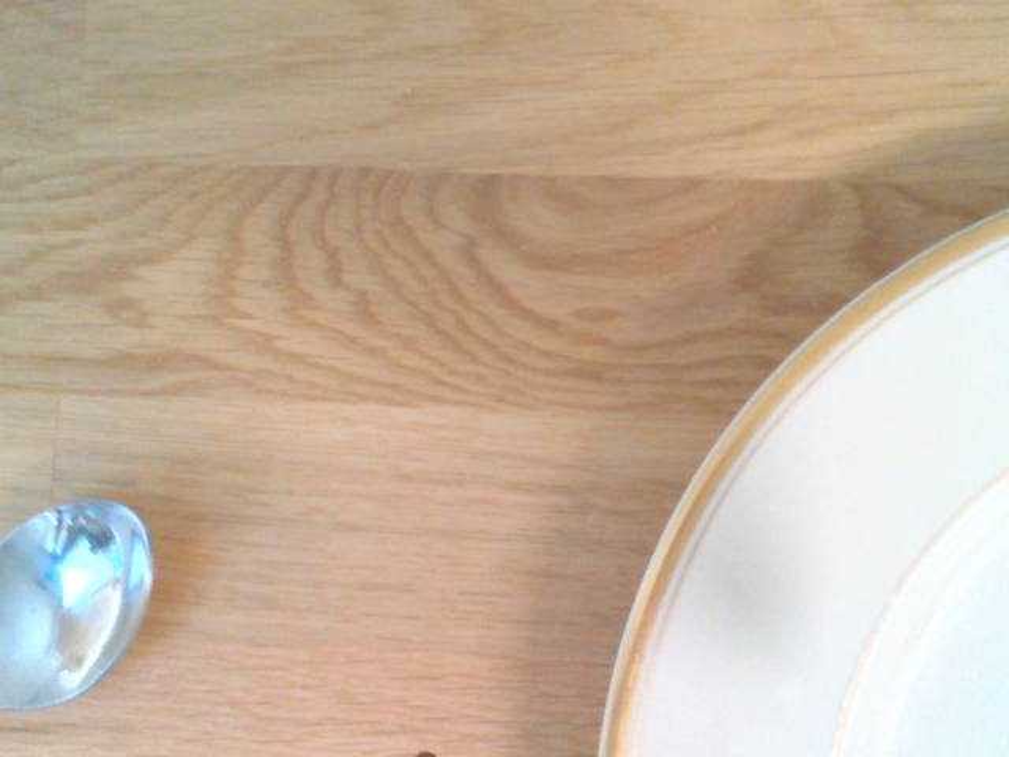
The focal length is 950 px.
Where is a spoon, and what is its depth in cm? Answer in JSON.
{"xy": [67, 600], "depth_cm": 18.3}
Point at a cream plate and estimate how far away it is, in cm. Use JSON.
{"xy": [820, 584], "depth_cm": 17.5}
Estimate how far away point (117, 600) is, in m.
0.184
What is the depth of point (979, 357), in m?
0.175
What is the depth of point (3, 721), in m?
0.194
